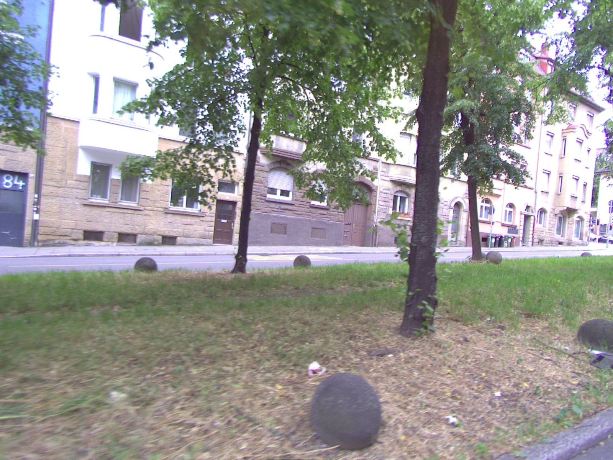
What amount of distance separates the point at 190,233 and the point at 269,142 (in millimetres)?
10187

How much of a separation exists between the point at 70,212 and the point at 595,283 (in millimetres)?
17326

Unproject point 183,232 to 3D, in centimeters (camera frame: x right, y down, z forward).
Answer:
(-576, 10, 1752)

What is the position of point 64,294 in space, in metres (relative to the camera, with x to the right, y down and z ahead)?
(-3.22, 0.83, 4.91)

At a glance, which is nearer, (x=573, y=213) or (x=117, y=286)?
(x=117, y=286)

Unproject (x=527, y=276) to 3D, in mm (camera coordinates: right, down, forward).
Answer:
(4757, 960, 8291)

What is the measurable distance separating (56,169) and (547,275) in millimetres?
16833

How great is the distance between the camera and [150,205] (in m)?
16.7

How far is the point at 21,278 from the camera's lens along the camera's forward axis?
560cm

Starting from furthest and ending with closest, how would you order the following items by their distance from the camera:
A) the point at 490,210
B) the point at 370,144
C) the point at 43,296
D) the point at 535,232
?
the point at 535,232, the point at 490,210, the point at 370,144, the point at 43,296

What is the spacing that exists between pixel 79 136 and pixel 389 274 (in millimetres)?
13184

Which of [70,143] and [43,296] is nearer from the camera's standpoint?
[43,296]

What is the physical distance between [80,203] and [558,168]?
124ft

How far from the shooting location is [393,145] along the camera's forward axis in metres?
8.56

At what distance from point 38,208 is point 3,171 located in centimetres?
172

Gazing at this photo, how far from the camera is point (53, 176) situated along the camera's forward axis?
1464 centimetres

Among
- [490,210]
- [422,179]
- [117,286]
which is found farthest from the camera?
[490,210]

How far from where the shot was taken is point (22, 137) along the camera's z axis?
6.12 metres

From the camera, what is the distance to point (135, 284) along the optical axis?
5.80 m

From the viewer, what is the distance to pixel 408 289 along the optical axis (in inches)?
164

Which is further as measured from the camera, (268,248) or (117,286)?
(268,248)

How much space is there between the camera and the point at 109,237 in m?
15.9

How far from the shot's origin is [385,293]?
5.99m
